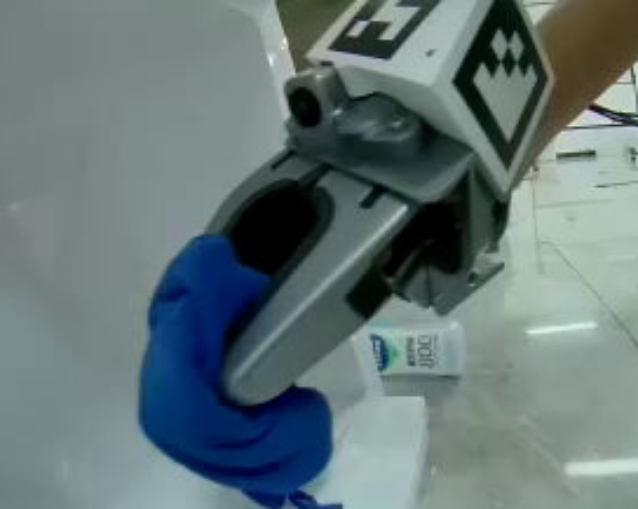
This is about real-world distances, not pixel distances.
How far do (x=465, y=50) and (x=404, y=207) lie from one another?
0.052 metres

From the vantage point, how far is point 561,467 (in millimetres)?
214

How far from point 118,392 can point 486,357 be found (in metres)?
0.412

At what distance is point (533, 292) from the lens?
56.1cm

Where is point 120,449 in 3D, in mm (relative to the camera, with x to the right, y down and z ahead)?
(-162, 142, 234)

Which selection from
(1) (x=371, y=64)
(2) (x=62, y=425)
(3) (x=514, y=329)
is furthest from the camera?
(3) (x=514, y=329)

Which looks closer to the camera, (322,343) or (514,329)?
(322,343)

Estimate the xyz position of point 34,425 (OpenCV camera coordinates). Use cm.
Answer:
(-19.7, 9.9, 18.8)

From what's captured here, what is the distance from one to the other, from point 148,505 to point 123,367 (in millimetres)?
112

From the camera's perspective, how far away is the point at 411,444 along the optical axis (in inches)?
9.43

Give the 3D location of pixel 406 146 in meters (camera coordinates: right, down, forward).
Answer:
(0.030, -0.039, 0.126)

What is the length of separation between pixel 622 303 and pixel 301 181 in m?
0.556

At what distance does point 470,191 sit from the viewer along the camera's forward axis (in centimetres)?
12.4

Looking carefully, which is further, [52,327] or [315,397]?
[52,327]

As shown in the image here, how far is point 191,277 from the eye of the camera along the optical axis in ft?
0.385

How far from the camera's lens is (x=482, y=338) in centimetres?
45.8

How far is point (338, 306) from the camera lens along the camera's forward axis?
0.120 m

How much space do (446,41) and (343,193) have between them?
0.062 m

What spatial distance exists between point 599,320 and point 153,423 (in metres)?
0.550

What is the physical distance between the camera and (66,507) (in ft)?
0.581

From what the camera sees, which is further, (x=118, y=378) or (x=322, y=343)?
(x=118, y=378)

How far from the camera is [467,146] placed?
0.116 meters

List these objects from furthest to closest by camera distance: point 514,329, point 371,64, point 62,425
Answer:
point 514,329 > point 62,425 > point 371,64
